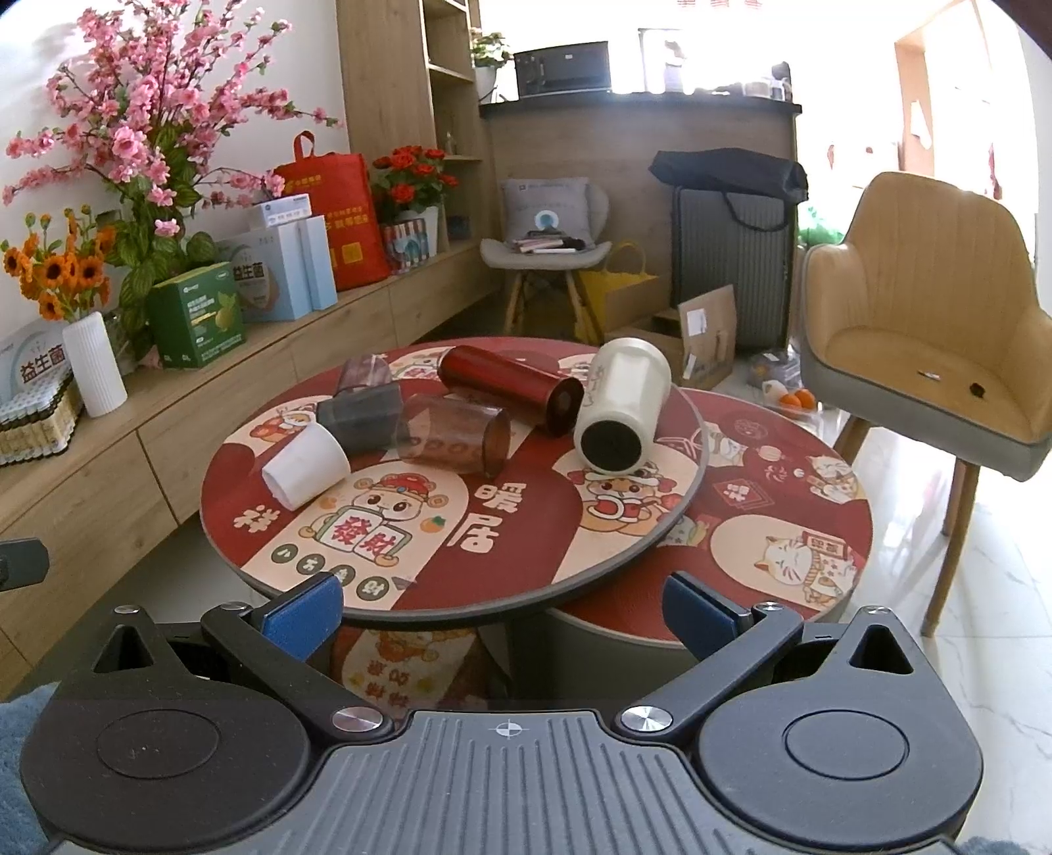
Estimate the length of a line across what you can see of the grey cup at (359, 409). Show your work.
Actual size ≈ 6.8 cm
Endpoints: (356, 387), (366, 452)
Size in the image = √((366 - 356)² + (452 - 387)²) = 66 px
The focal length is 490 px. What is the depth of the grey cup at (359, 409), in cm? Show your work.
Distance = focal length · actual size / size in the image = 490 · 6.8 / 66 = 50.5 cm
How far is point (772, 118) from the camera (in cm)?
140.3
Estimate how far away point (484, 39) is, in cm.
163.9
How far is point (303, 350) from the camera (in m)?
1.116
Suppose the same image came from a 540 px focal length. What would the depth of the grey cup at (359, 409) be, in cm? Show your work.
Distance = focal length · actual size / size in the image = 540 · 6.8 / 66 = 55.6 cm
